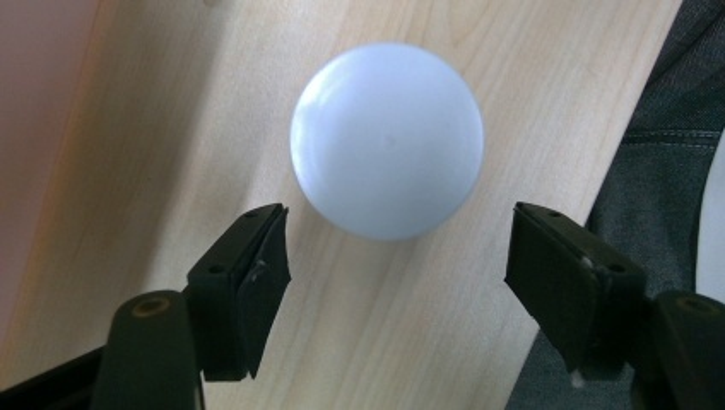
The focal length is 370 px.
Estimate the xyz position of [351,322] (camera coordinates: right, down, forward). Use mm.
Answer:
(-4, 43, 136)

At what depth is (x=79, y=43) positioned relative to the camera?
114 mm

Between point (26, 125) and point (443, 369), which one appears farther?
point (443, 369)

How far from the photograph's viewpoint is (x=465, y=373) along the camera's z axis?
0.466 feet

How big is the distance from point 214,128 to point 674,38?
25.8 cm

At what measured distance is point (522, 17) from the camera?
0.424ft

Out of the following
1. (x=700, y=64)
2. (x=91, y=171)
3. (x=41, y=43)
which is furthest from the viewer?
(x=700, y=64)

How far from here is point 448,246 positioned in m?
0.14

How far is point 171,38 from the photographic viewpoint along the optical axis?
121mm

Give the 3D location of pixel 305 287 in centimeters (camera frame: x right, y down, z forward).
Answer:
(-2.1, 3.0, 13.3)

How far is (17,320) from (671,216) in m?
0.31

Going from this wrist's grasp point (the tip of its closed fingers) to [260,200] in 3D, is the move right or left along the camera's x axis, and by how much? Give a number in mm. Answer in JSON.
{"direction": "left", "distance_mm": 45}

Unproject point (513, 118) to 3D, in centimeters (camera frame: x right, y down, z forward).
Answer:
(5.4, -3.1, 13.3)

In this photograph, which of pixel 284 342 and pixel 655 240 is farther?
pixel 655 240

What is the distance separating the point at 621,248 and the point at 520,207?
0.17 m

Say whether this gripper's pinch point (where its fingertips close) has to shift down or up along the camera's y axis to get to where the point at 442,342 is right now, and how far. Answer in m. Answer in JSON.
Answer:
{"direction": "down", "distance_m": 0.044}

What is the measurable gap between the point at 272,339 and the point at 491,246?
0.285 ft

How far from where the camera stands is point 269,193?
0.422 ft

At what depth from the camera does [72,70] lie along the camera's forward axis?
115mm

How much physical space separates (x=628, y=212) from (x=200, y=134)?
0.23 meters

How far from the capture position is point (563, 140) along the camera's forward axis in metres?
0.14

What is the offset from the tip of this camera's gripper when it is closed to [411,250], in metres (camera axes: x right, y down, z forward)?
(0.008, 0.009, 0.022)

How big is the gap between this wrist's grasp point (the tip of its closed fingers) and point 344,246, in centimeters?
2.6

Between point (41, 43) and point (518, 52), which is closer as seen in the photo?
point (41, 43)

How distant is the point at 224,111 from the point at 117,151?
3.8cm

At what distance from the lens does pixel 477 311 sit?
5.50 inches

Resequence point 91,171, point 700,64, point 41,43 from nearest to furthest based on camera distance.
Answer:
point 41,43 → point 91,171 → point 700,64
